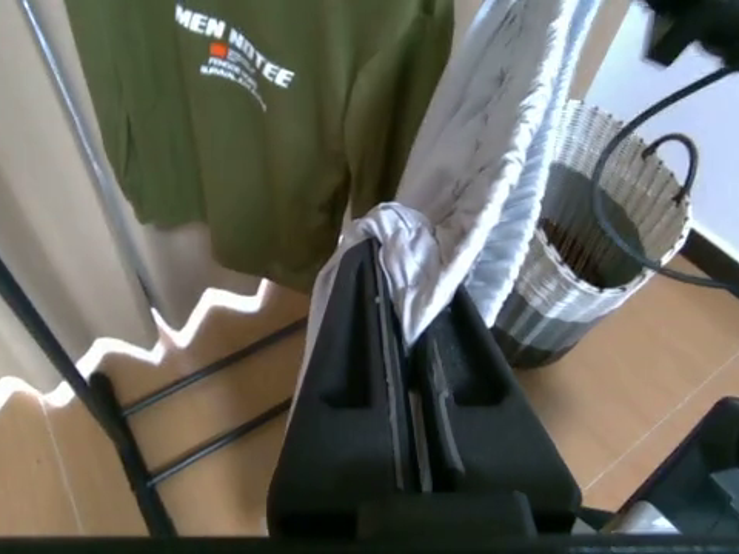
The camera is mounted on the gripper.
* **the spot at pixel (313, 179) distance to camera:** 60.2 cm
* **z offset the spot at pixel (148, 377) from the spot at pixel (48, 142):** 40.0 cm
* **the spot at pixel (254, 73)-to-spot at pixel (251, 408) depth gap:** 51.8 cm
* **farther from camera (the spot at pixel (139, 300) vs the spot at pixel (177, 333)):** the spot at pixel (177, 333)
* **d(the spot at pixel (139, 300), the spot at pixel (177, 333)):** 17.2 cm
